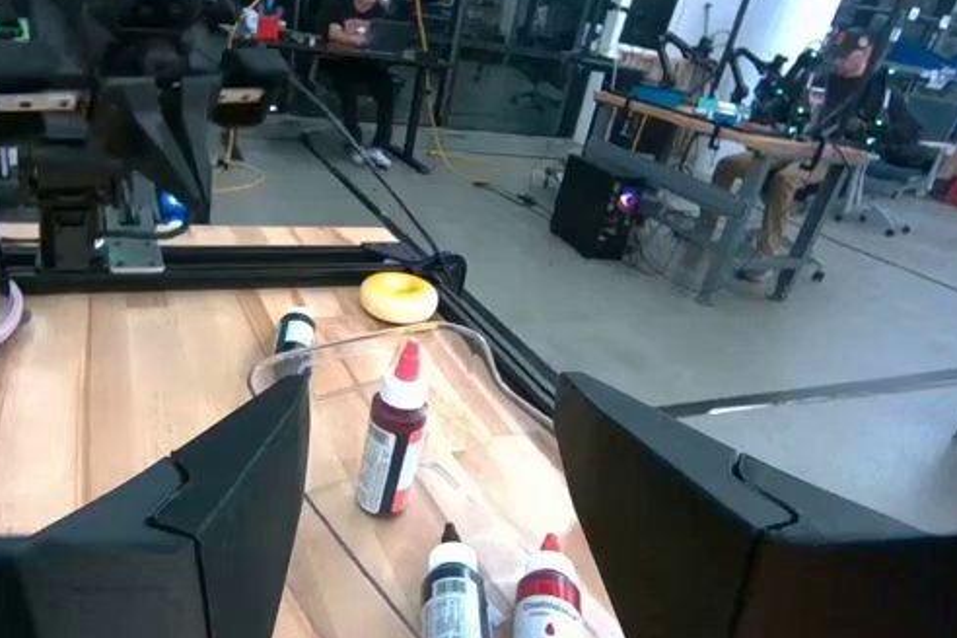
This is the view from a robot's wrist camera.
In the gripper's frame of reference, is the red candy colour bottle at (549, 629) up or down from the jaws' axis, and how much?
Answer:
It's 209 millimeters down.
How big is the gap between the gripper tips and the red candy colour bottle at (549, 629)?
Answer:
Around 263 millimeters, I'd say.
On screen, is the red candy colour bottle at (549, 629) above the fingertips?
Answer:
No.
